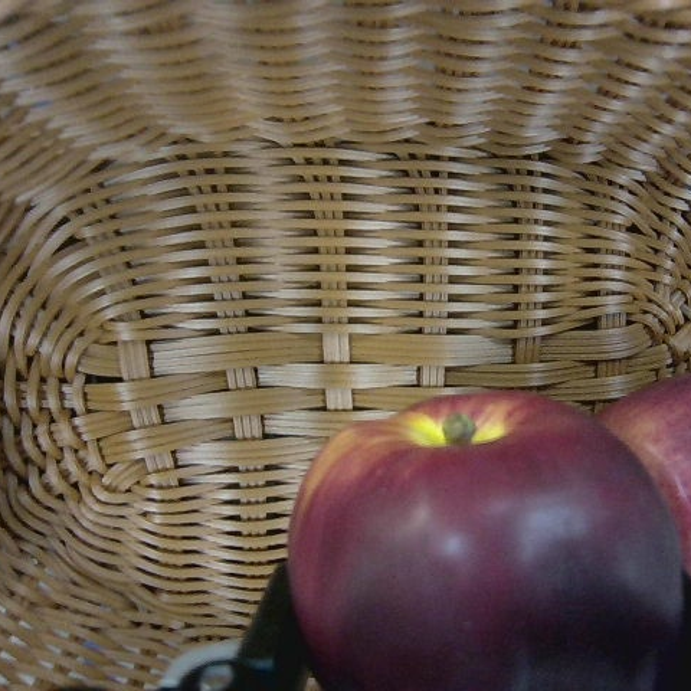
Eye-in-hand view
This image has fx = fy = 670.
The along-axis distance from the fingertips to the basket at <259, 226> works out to 6.1 centimetres.
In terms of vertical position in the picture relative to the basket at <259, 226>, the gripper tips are further down.
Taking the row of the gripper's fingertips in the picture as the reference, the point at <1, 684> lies below it.
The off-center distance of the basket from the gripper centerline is 6.5 centimetres to the left.
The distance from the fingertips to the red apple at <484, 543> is 5.2 centimetres.
